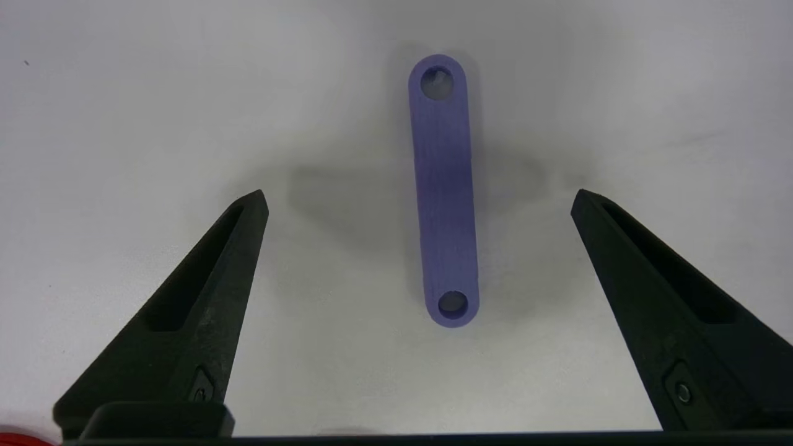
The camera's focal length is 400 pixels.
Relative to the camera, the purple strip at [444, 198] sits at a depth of 12.8 centimeters.
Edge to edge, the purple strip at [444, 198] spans 1.8 centimeters.
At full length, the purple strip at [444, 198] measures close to 8.8 centimeters.
